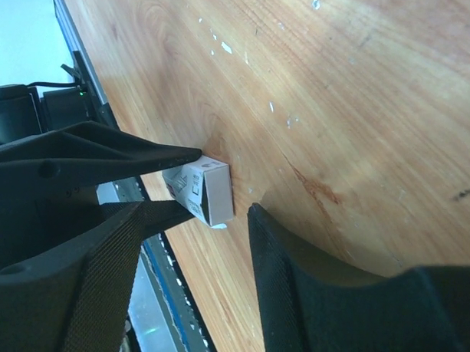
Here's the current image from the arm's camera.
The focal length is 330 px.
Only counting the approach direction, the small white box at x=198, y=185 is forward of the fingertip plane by 2.2cm.
